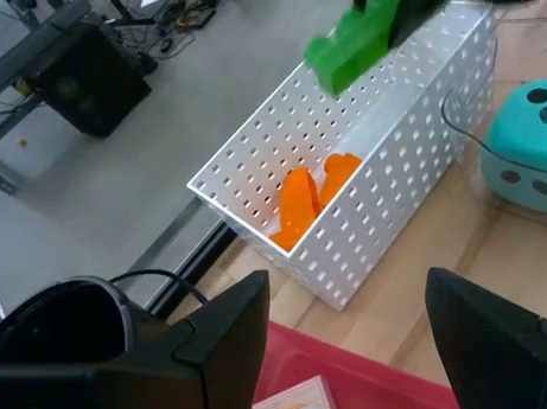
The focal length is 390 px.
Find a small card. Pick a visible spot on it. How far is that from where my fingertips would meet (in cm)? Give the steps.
Where the fingertips would meet: pixel (351, 284), depth ≈ 11.0 cm
Small card: pixel (294, 403), depth ≈ 30.9 cm
Ahead = object depth − fingertip depth = 30.9 − 11.0 = 19.9 cm
Right of the fingertips ≈ -2.7 cm
Down from the fingertips ≈ 13.2 cm
Straight-line distance = √(ahead² + right² + down²) = √(19.9² + (-2.7)² + 13.2²) = 24.0 cm
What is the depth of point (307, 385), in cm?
31.4
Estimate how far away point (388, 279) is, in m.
0.362
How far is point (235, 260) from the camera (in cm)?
43.8
